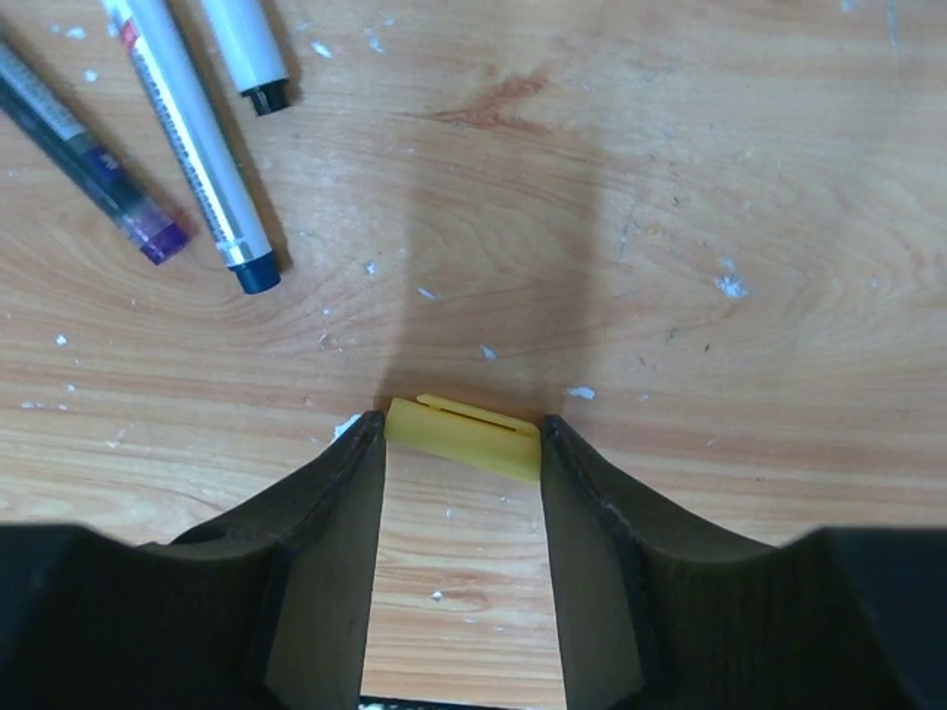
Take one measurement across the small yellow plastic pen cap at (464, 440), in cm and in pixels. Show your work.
Actual span ≈ 1.5 cm
Endpoints: (458, 462), (474, 407)
Span in the image = √((474 - 458)² + (462 - 407)²) = 57 px
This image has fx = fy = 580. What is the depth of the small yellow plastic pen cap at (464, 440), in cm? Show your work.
Distance from the camera = focal length × actual span / span in the image = 580 × 1.5 / 57 = 15.3 cm
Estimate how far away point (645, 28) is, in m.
0.109
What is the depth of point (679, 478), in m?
0.158
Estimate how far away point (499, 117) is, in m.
0.117
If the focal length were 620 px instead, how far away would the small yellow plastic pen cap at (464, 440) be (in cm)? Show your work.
Distance from the camera = focal length × actual span / span in the image = 620 × 1.5 / 57 = 16.3 cm
